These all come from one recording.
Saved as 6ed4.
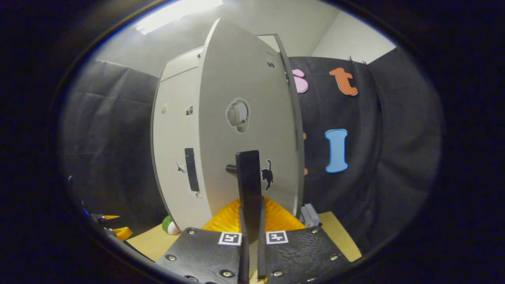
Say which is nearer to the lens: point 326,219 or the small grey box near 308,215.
The small grey box near 308,215

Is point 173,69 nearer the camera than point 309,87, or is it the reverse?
Point 173,69

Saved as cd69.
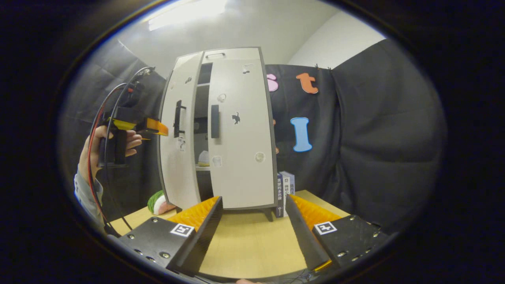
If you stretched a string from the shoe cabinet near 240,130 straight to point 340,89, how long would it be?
1136 mm

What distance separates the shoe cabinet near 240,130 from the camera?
490 mm

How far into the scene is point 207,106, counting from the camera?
724 mm

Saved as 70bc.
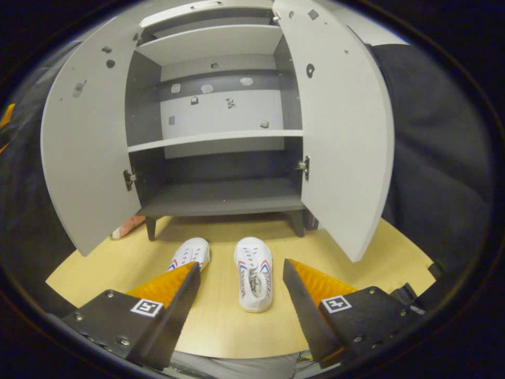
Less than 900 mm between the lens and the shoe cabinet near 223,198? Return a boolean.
True

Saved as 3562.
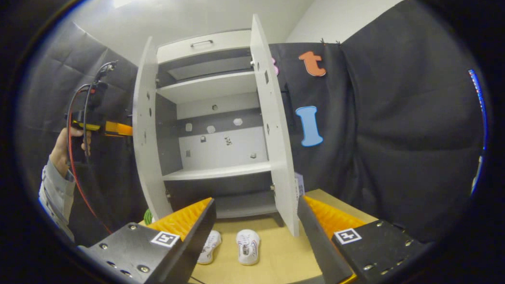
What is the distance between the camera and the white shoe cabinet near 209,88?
707 mm

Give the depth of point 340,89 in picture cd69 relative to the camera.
906 mm

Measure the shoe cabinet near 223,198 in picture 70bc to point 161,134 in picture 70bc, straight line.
421 mm

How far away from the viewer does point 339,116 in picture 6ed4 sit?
666 mm

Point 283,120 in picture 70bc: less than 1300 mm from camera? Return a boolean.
True

